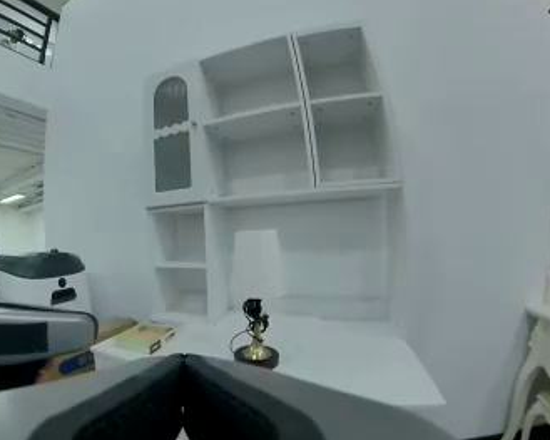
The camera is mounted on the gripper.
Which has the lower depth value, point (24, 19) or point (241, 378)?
Should be point (241, 378).
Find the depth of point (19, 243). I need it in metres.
It's 3.21 m away.
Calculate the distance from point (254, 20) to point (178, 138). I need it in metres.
Approximately 0.83 m.
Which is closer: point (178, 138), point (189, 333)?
Point (189, 333), I think.
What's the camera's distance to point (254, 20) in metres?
Around 1.21 m.
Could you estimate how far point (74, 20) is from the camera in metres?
Around 1.51 m.
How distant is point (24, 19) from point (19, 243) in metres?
Looks like 4.14 m.
